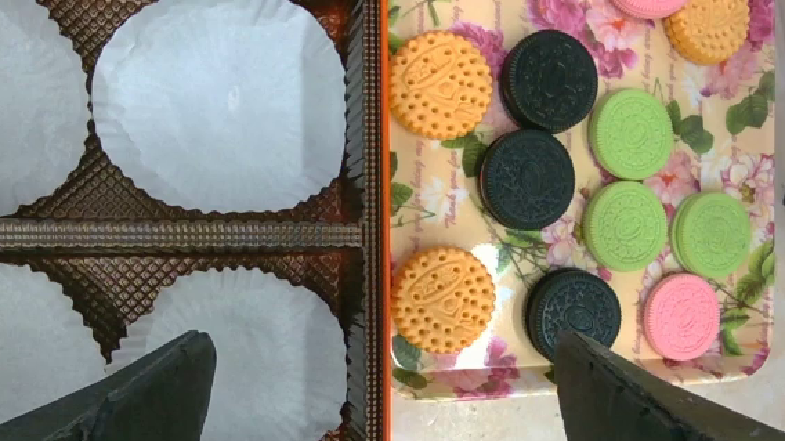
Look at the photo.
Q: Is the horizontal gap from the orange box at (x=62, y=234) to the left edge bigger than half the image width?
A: no
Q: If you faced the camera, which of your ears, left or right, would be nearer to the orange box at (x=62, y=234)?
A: right
